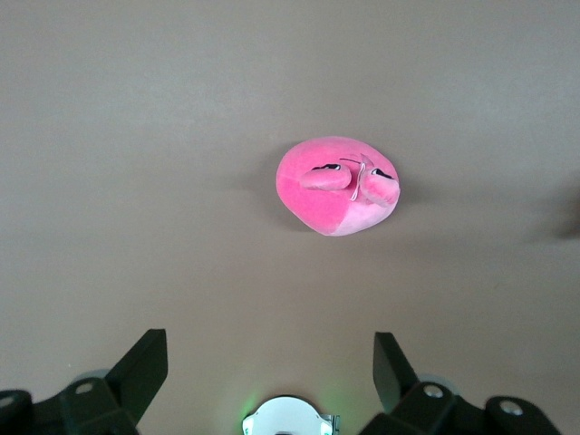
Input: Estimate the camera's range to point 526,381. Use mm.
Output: 648 millimetres
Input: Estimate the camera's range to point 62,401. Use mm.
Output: 102 millimetres
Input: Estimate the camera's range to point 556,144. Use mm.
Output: 549 millimetres
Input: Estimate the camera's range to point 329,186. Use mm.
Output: 418 millimetres
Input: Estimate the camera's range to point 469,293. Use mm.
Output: 616 millimetres
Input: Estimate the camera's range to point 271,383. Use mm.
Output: 687 millimetres
